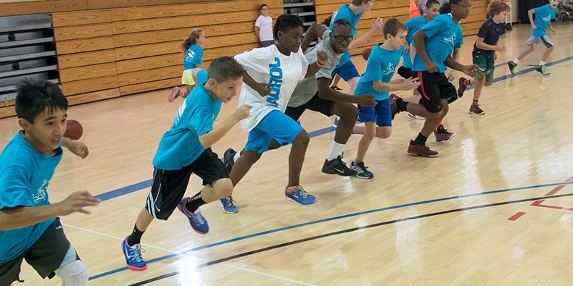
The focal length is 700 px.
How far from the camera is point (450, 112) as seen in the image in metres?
9.14

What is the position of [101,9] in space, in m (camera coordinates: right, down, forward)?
(-3.37, -2.44, 12.71)

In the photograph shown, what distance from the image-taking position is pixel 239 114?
3681 millimetres

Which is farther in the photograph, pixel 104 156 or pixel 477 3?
pixel 477 3

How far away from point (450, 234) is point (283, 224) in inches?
44.4

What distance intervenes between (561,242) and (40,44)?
10.2 m

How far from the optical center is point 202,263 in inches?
166

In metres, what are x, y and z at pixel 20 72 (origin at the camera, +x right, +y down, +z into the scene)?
(-4.48, -1.18, 11.73)

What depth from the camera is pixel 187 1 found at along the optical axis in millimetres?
14103

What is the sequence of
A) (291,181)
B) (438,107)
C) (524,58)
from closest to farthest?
(291,181) < (438,107) < (524,58)

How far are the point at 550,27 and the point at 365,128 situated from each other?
18.8 meters

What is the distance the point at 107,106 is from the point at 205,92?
822 cm

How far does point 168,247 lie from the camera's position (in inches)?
179

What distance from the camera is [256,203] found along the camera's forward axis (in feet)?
17.9

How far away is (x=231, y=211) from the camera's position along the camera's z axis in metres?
5.24

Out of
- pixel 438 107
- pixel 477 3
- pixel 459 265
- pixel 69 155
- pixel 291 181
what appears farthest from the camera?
pixel 477 3

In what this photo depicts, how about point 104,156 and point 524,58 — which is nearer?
point 104,156

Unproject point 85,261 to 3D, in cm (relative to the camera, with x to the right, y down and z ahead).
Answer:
(-125, 74, 438)

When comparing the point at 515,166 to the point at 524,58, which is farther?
the point at 524,58

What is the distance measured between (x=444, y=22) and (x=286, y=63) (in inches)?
82.3

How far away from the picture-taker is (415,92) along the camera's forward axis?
7.94 meters

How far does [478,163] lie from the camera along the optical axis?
628 centimetres

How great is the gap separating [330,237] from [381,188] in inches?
48.5
